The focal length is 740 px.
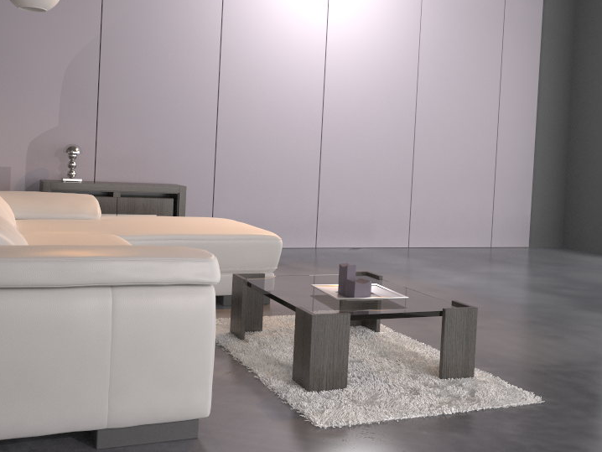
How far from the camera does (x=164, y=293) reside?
2.09 metres

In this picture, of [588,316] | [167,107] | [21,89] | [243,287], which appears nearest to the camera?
[243,287]

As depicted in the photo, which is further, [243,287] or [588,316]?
[588,316]

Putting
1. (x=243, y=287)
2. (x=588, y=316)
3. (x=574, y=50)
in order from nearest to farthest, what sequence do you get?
1. (x=243, y=287)
2. (x=588, y=316)
3. (x=574, y=50)

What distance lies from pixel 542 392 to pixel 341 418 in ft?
2.81

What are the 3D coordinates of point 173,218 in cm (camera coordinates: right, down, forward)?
(-79, -5, 461)

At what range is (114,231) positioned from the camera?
151 inches

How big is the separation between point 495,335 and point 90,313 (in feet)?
7.43

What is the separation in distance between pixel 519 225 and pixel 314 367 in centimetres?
569

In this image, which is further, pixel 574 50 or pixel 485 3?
pixel 574 50

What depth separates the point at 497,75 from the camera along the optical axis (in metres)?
7.52

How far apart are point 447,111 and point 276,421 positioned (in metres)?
5.49

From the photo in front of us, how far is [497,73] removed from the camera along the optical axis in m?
7.51

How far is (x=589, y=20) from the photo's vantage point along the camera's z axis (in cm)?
768

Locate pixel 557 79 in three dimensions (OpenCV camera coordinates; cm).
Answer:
(278, -158, 786)

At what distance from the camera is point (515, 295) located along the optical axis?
15.9 ft

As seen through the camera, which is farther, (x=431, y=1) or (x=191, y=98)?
(x=431, y=1)

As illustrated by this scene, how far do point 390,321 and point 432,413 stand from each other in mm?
1420

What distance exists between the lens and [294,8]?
6.59 metres

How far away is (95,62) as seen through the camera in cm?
599

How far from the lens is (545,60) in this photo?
7766 mm

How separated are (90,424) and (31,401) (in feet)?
0.56

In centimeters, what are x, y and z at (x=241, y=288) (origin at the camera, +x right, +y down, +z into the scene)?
(-26, 27, 330)
